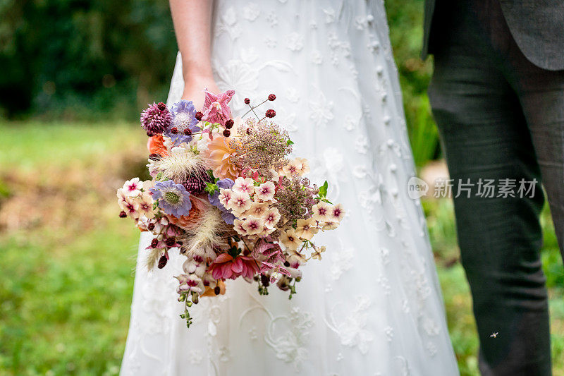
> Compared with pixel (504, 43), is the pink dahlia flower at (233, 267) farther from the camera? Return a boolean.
False
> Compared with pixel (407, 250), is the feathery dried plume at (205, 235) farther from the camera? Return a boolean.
False
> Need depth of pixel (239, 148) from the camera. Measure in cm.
~111.8 cm
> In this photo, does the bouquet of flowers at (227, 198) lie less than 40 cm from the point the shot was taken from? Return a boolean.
False
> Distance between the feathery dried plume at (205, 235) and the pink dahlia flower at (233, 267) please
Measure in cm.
~6.5 cm
